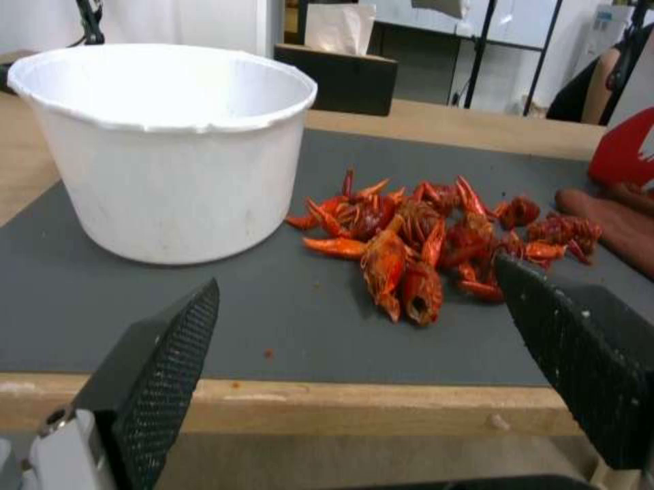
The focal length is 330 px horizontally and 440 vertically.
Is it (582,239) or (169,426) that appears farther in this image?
(582,239)

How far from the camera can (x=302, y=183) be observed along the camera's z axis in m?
0.372

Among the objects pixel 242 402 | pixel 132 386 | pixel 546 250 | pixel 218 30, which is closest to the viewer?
pixel 132 386

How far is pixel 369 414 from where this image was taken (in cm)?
19.9

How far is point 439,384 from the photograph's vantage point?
0.684 feet

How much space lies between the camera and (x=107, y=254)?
256 mm

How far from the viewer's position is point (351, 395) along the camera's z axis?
19.9 cm

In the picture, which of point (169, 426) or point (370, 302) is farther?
point (370, 302)

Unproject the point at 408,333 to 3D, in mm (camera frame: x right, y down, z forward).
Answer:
(55, 45, 231)

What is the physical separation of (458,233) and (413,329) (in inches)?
3.53

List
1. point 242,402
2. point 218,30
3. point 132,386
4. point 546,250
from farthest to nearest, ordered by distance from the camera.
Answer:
point 218,30 > point 546,250 > point 242,402 > point 132,386

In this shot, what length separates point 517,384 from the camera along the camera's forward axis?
213 millimetres

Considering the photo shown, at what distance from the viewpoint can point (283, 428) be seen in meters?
0.201

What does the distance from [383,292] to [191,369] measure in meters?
0.164

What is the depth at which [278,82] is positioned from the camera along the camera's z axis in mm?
343

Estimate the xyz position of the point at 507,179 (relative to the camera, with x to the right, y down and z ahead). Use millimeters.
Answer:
(250, -72, 465)

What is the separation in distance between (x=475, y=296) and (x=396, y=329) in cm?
7.5

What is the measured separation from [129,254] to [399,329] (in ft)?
0.666

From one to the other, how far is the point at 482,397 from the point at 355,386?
0.259 feet

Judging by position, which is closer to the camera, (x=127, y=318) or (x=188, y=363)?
(x=188, y=363)

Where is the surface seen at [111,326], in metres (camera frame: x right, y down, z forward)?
(-0.139, 0.038, 0.210)

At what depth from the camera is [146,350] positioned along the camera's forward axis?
75 millimetres

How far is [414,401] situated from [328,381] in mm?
52
